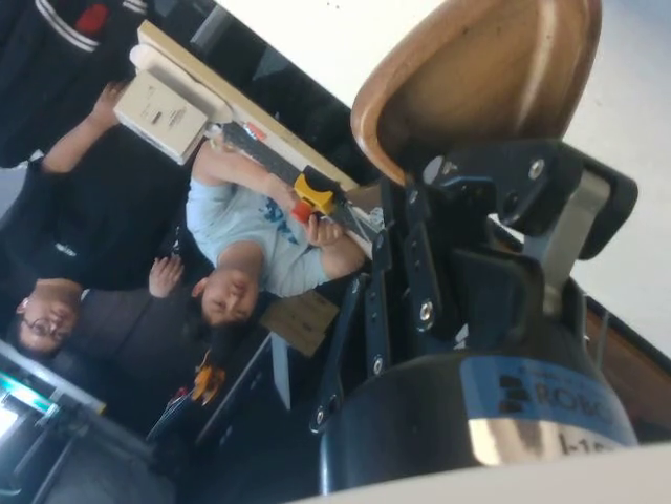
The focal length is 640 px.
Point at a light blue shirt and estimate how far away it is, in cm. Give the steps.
Pixel: (226, 214)
Edges: (187, 205), (324, 271)
Span in the image = sqrt((324 - 187)^2 + (271 - 205)^2) = 152 px
Actual span: about 43.9 cm
Depth = focal length * actual span / span in the image = 640 * 43.9 / 152 = 184.8 cm
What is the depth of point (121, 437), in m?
3.988
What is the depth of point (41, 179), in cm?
187.2
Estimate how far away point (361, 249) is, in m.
1.764
